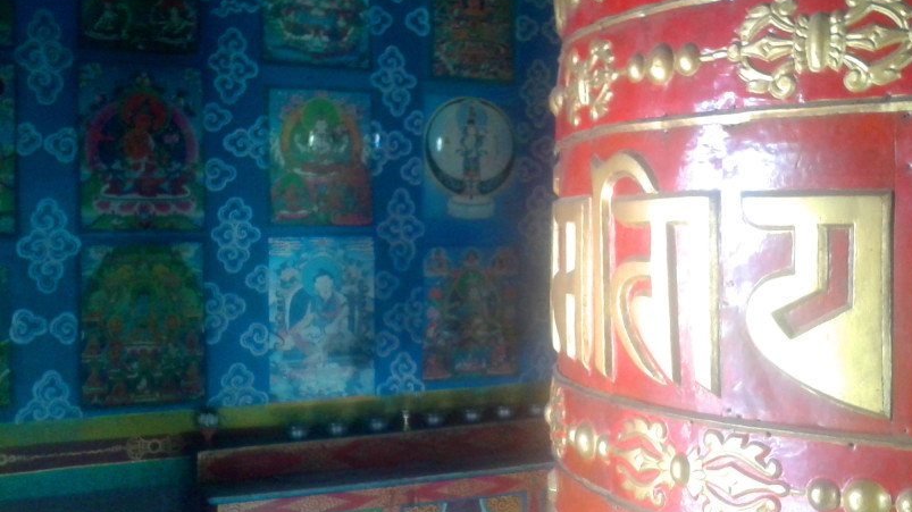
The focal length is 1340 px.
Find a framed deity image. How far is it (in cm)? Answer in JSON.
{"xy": [141, 149], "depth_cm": 338.4}
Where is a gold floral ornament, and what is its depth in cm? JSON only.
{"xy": [826, 43], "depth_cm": 183.2}
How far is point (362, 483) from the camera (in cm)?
349.8
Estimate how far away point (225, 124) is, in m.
3.487
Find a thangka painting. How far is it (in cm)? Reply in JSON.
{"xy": [142, 325], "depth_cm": 339.7}
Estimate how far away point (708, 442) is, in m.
1.935
